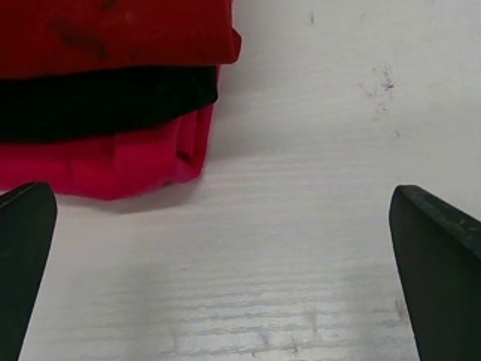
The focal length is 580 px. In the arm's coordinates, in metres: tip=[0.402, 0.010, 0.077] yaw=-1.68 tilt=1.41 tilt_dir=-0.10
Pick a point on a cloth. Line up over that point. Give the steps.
Cloth: at (88, 105)
Going straight down, the gripper lands at: (238, 266)
Gap right in the image ≈ -0.044 m
Gap up in the image ≈ 0.038 m
Image right, in the arm's axes = (cos(yaw), sin(yaw)) = (cos(-1.68), sin(-1.68)) = (-0.109, -0.994)
Image up, in the arm's axes = (-sin(yaw), cos(yaw)) = (0.994, -0.109)
Move = gap right × image right + gap up × image up = -0.044 × (-0.109, -0.994) + 0.038 × (0.994, -0.109) = (0.043, 0.040) m
Goal = tip + move = (0.402, 0.010) + (0.043, 0.040) = (0.445, 0.050) m
Distance to move = √(0.043² + 0.040²) = 0.059 m
Lined up to begin with (within 0.02 m)? 0.059 ≥ 0.02, so no
